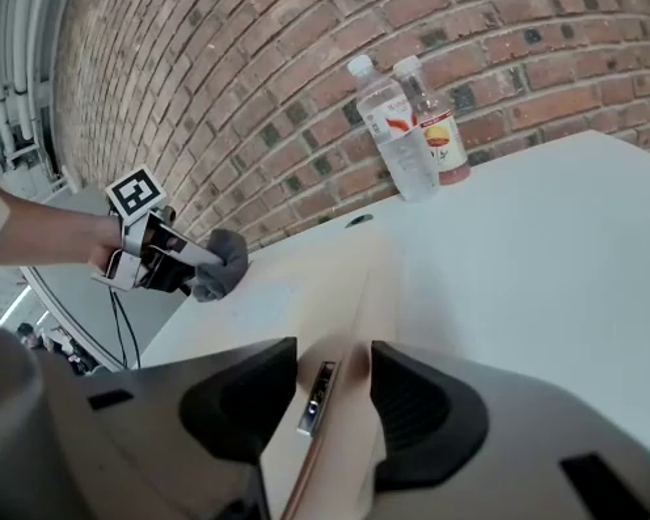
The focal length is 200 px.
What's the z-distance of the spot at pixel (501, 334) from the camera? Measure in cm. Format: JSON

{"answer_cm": 10.8}

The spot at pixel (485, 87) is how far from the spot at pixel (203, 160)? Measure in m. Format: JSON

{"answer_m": 0.655}

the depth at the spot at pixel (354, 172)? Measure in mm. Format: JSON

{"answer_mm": 373}

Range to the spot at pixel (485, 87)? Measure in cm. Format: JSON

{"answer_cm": 19.3}

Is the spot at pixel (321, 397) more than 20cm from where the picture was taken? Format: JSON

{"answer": false}

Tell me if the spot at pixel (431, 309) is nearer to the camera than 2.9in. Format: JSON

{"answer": false}

